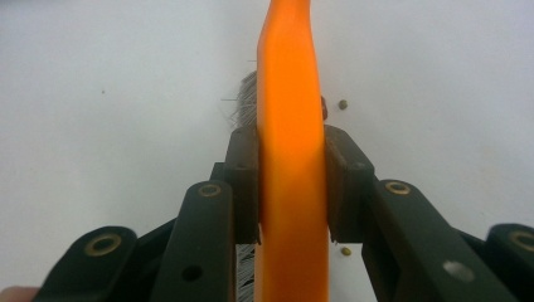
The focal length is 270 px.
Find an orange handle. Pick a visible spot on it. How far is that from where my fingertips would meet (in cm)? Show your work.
Where the fingertips would meet: at (288, 166), depth ≈ 11.2 cm
Orange handle: at (291, 252), depth ≈ 8.3 cm
Forward = object depth - fingertip depth = 8.3 - 11.2 = -2.9 cm
Right of the fingertips ≈ -0.1 cm
Down from the fingertips ≈ 2.4 cm
Straight-line distance = √(forward² + right² + down²) = √((-2.9)² + (-0.1)² + 2.4²) = 3.8 cm
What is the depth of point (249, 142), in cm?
9.1
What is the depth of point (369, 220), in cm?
7.4
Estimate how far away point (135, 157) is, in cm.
16.3
